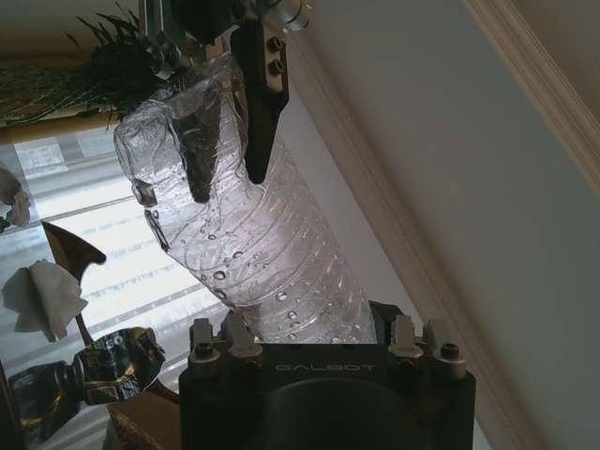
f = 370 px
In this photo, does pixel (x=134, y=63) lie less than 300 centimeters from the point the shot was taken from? yes
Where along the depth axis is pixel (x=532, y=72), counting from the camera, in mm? 1463 millimeters
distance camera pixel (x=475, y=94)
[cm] 165.5 centimeters
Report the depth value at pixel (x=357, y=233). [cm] 226.2 centimeters
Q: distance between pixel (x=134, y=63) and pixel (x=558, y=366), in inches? 106.1 inches
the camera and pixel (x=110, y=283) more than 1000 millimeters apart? yes
